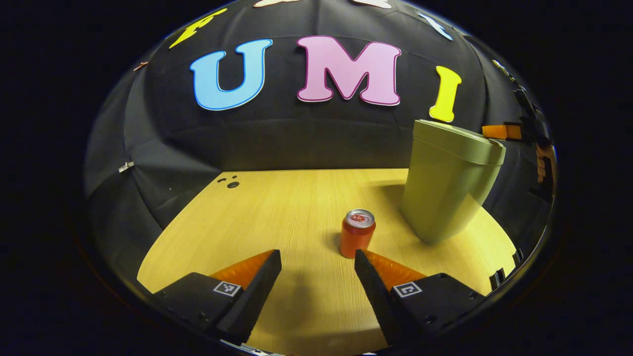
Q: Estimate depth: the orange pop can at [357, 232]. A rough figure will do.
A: 25 centimetres
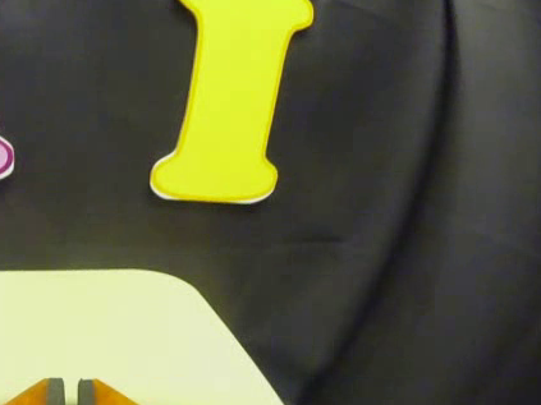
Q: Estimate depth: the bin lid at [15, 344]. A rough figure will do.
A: 17 centimetres
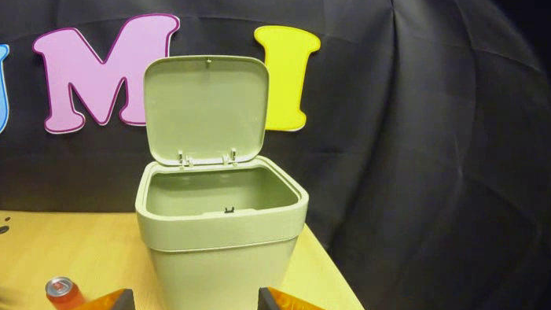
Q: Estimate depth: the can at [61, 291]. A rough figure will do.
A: 22 centimetres
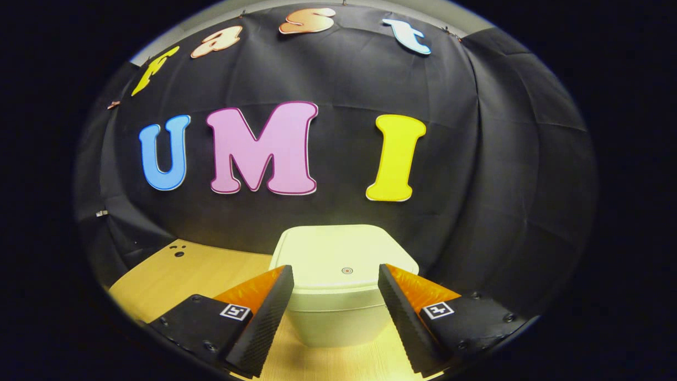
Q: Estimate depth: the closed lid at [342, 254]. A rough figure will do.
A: 24 centimetres
